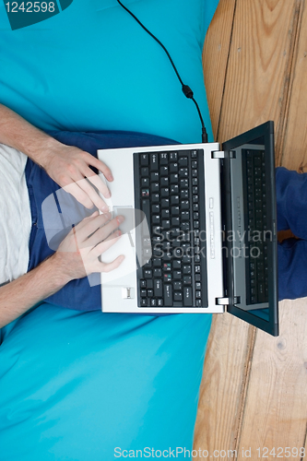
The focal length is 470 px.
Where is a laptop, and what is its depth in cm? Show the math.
Pixel: (195, 229)
Endpoints: (186, 312), (205, 144)
Size in the image = sqrt((205 - 186)^2 + (312 - 144)^2) = 169 px
True size: about 31.1 cm
Depth = focal length * true size / size in the image = 470 * 31.1 / 169 = 86.5 cm
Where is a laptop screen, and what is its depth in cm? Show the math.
Pixel: (252, 229)
Endpoints: (250, 131), (253, 325)
Size in the image = sqrt((253 - 250)^2 + (325 - 131)^2) = 194 px
True size: about 33.2 cm
Depth = focal length * true size / size in the image = 470 * 33.2 / 194 = 80.4 cm
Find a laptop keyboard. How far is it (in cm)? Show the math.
Pixel: (172, 229)
Endpoints: (169, 151), (174, 306)
Size in the image = sqrt((174 - 169)^2 + (306 - 151)^2) = 155 px
True size: about 28.8 cm
Depth = focal length * true size / size in the image = 470 * 28.8 / 155 = 87.3 cm
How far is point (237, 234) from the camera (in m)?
0.84
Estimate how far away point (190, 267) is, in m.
0.86
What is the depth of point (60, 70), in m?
1.00
